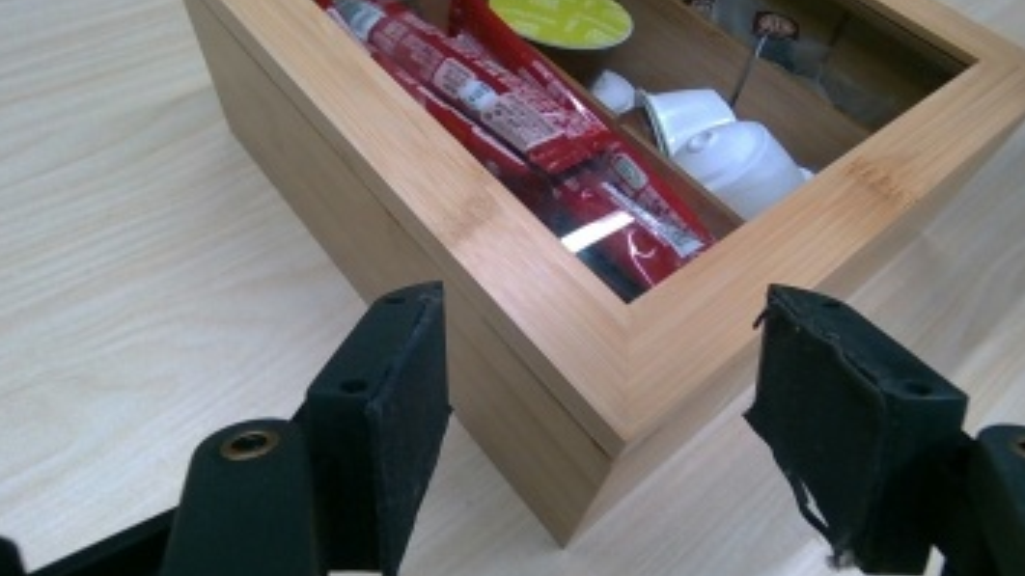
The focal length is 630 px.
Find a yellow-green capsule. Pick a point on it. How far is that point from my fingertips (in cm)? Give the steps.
Where the fingertips would meet: at (606, 342), depth ≈ 11.4 cm
Yellow-green capsule: at (563, 10), depth ≈ 22.8 cm
Ahead = object depth - fingertip depth = 22.8 - 11.4 = 11.4 cm
Right of the fingertips ≈ -0.6 cm
Down from the fingertips ≈ -11.3 cm
Total distance = sqrt(ahead^2 + right^2 + down^2) = sqrt(11.4^2 + (-0.6)^2 + (-11.3)^2) = 16.1 cm
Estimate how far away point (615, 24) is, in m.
0.230
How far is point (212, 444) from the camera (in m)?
0.069
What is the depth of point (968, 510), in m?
0.063
